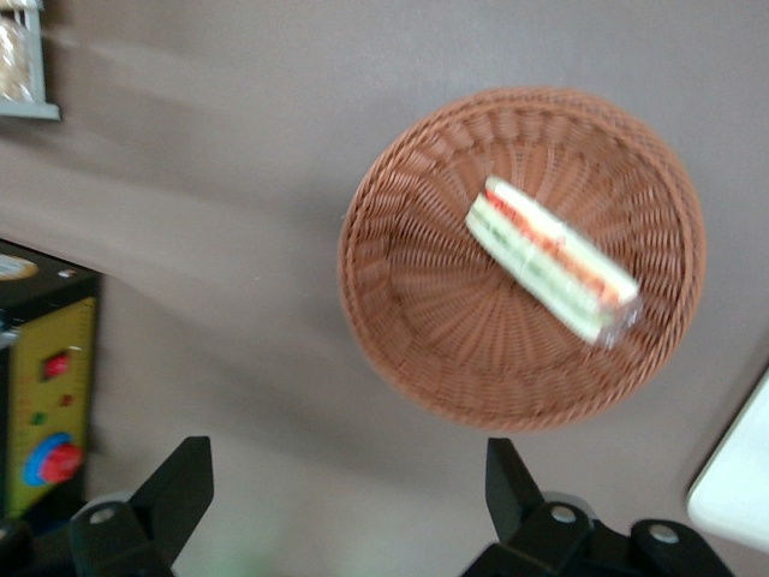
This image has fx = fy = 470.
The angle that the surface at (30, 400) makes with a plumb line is 0 deg.
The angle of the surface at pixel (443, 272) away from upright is 86 deg.
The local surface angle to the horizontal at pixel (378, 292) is 49 deg.
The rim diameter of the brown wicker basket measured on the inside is 10.8 inches.
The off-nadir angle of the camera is 19 deg.
